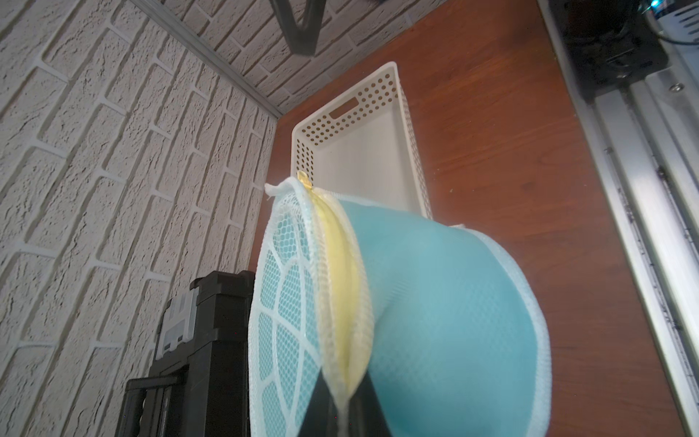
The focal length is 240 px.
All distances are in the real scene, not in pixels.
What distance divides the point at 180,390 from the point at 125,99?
1.902 ft

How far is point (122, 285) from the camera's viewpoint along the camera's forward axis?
0.500 metres

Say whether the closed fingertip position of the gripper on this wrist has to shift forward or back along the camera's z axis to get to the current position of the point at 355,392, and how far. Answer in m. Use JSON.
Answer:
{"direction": "back", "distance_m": 0.026}

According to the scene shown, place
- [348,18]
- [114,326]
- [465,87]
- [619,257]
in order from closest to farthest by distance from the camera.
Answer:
[619,257], [465,87], [114,326], [348,18]

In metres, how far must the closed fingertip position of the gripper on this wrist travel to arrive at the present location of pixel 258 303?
0.091

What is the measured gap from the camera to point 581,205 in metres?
0.287

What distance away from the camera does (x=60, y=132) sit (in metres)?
0.458

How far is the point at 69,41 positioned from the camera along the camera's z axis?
1.612ft

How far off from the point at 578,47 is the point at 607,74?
2.17 inches

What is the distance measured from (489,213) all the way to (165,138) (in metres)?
0.715

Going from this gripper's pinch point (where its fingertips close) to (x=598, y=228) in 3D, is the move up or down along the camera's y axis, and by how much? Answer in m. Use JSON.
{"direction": "up", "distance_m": 0.047}

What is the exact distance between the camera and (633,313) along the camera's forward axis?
0.239 meters

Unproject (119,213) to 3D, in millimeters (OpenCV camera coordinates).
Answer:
(-466, -25, 508)

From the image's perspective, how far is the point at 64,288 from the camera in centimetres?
43.8

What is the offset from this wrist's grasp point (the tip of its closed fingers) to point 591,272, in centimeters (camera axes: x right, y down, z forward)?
(26.9, -0.3, 17.1)

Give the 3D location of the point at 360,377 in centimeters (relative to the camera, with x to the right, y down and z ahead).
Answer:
(0.5, 4.1, 7.0)

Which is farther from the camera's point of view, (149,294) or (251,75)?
(251,75)

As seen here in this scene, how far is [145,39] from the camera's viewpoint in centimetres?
59.6

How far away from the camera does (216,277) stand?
0.420 meters

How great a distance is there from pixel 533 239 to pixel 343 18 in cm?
63.0

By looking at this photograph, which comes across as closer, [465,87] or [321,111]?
[465,87]

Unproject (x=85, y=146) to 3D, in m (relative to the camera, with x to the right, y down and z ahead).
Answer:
(-0.511, -0.146, 0.484)

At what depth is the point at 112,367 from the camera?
468 millimetres

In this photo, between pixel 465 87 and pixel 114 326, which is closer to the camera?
pixel 465 87

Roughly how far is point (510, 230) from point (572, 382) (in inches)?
6.37

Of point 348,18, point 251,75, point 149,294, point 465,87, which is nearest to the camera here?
point 465,87

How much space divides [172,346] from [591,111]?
2.257 feet
